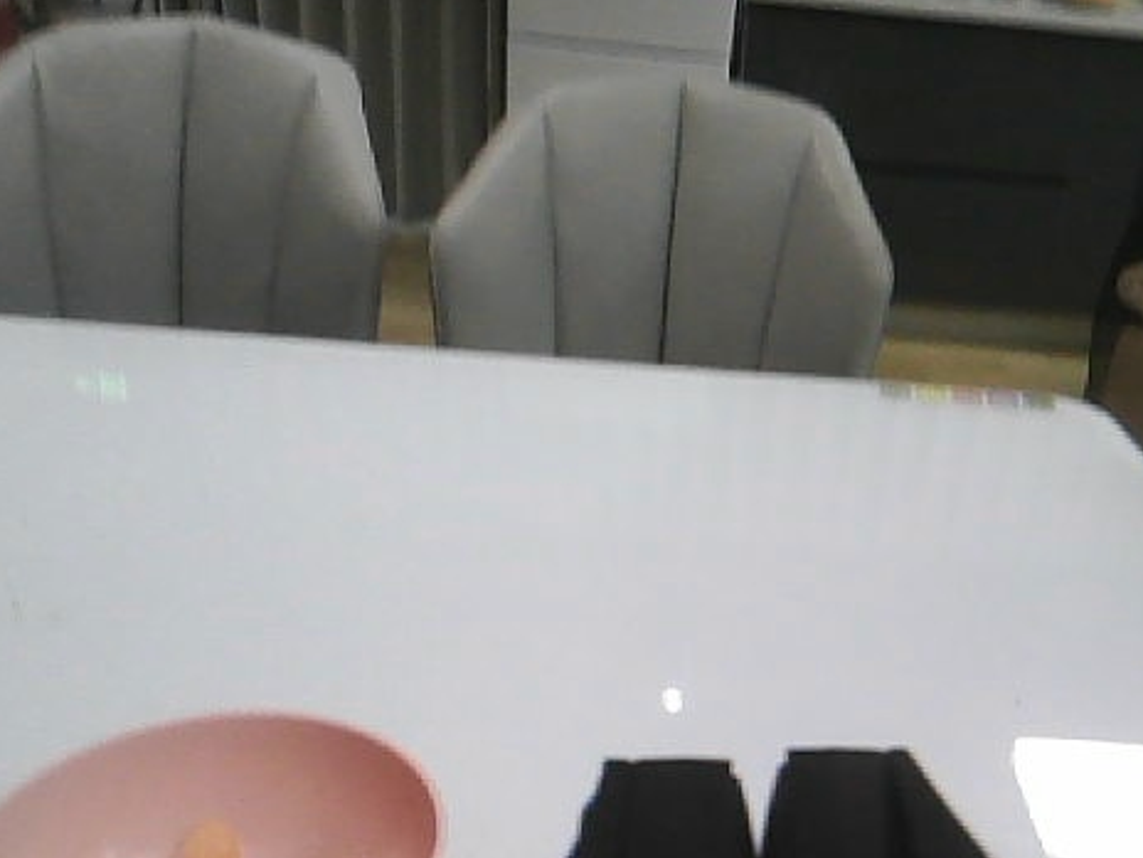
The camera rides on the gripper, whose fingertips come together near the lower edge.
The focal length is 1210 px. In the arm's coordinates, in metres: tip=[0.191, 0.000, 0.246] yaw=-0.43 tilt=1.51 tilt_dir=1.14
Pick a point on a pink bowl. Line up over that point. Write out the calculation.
Pink bowl: pixel (333, 812)
Going straight down, the gripper lands at: (760, 847)
Error right in the picture ≈ -0.132 m
Error up in the picture ≈ 0.244 m
Picture right, in the arm's axes = (cos(yaw), sin(yaw)) = (cos(-0.43), sin(-0.43)) = (0.909, -0.417)
Picture up, in the arm's axes = (-sin(yaw), cos(yaw)) = (0.417, 0.909)
Move = error right * picture right + error up * picture up = -0.132 * (0.909, -0.417) + 0.244 * (0.417, 0.909) = (-0.018, 0.277) m
Goal = tip + move = (0.191, 0.000) + (-0.018, 0.277) = (0.173, 0.277) m
Length of the move = sqrt((-0.018)^2 + 0.277^2) = 0.278 m
Lined up already (within 0.02 m)? 0.278 >= 0.02, so no
